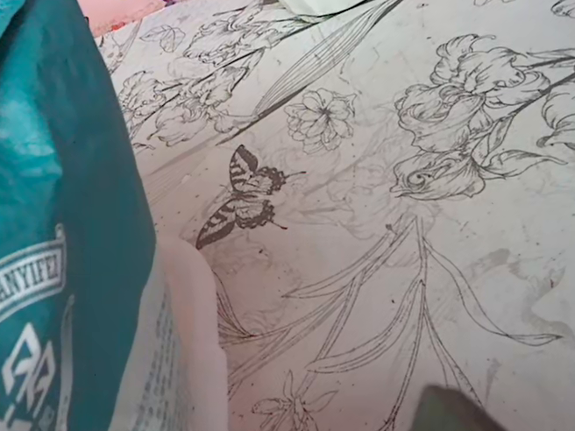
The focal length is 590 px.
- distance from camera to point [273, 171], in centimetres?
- 45.6 centimetres.
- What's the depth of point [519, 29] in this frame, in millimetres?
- 461 millimetres.
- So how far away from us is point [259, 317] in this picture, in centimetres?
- 39.0 centimetres.
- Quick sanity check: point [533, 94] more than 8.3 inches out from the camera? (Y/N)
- Y.
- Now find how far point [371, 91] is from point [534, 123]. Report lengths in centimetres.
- 10.8 centimetres.
